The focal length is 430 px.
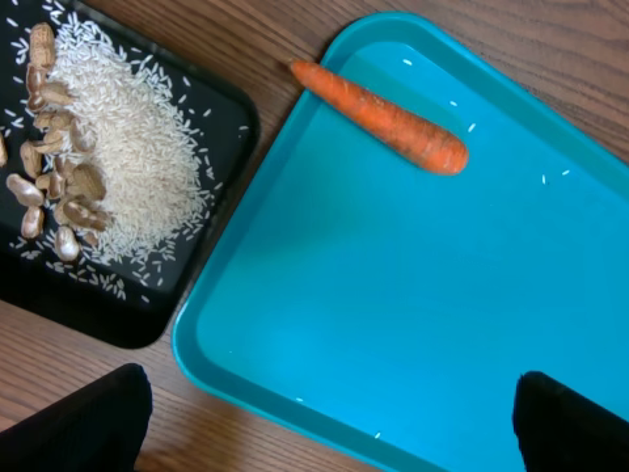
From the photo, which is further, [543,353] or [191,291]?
[543,353]

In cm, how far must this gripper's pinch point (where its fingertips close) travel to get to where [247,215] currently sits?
21.7

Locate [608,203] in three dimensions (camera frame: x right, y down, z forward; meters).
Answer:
(0.223, -0.024, 0.311)

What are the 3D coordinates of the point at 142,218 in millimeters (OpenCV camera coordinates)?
(-119, -12, 298)

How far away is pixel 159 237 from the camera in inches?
11.95

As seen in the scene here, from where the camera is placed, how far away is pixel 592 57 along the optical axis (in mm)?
284

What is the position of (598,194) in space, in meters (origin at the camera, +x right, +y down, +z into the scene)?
(0.213, -0.031, 0.309)

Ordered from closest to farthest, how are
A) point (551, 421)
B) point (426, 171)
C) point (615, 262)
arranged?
point (551, 421) < point (426, 171) < point (615, 262)

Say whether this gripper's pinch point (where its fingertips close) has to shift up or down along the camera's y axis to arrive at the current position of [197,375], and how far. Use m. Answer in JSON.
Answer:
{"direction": "down", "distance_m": 0.071}

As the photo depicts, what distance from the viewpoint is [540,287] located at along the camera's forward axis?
328 mm

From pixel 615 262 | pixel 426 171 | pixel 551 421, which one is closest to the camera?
pixel 551 421

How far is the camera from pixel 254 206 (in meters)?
0.30

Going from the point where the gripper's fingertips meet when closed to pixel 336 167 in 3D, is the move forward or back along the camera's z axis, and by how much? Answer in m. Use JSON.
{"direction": "forward", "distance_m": 0.201}

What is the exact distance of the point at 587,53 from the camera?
11.16 inches

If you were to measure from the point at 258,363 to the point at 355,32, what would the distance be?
0.25 m

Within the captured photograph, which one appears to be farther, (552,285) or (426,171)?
(552,285)

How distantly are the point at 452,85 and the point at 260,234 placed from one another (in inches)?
6.60

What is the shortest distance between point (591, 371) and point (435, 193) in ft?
0.71

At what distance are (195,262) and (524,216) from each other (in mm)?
244

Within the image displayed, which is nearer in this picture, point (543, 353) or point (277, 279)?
point (277, 279)

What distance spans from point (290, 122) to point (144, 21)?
0.11m

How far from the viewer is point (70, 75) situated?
270 millimetres

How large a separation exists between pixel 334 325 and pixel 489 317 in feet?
0.41

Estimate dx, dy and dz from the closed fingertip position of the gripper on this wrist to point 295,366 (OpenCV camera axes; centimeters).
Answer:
(-1.8, 7.0, 24.4)

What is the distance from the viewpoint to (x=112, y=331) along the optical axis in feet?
0.97

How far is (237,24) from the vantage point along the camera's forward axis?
0.27 metres

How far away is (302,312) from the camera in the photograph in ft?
1.07
